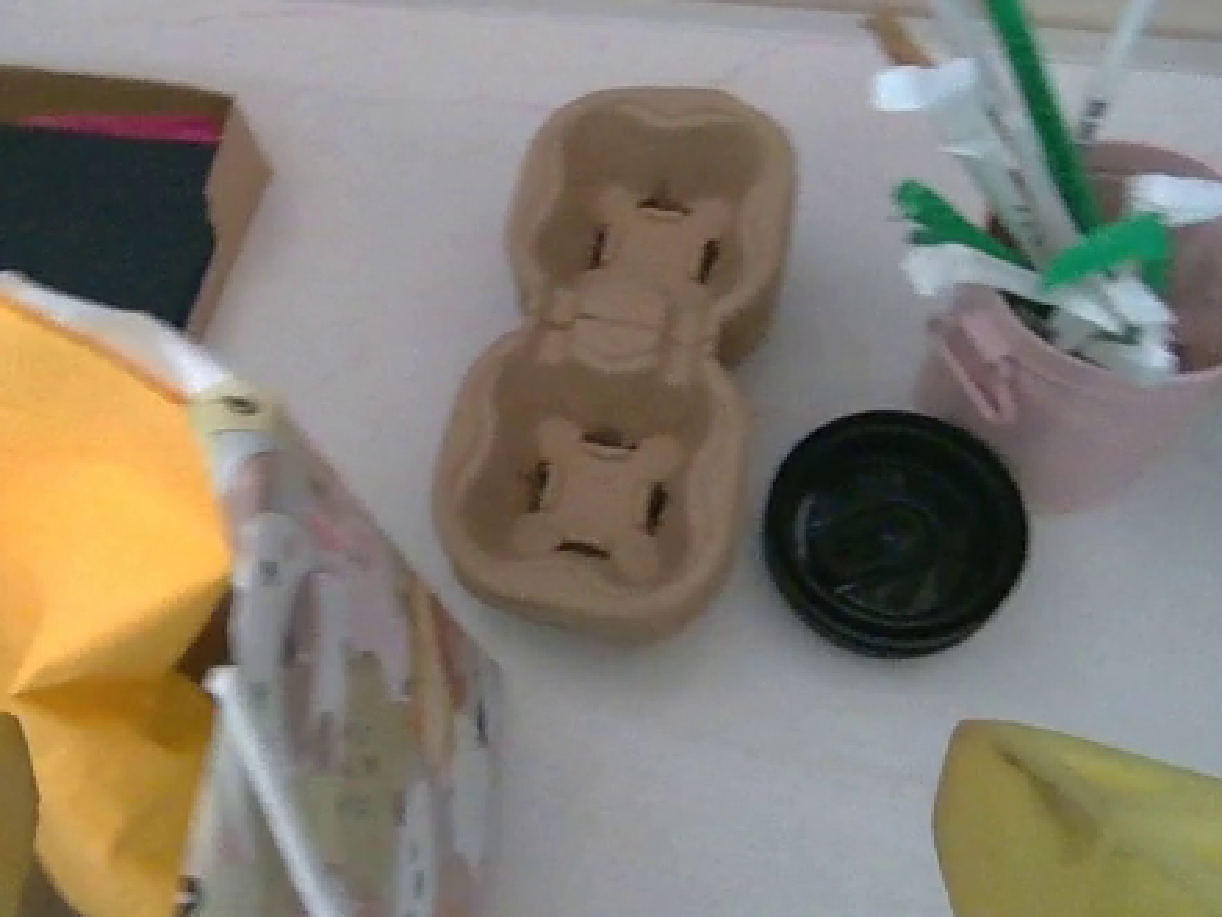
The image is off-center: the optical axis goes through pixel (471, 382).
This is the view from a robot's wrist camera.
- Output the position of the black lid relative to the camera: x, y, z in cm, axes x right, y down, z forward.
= [15.9, 5.6, 40.8]
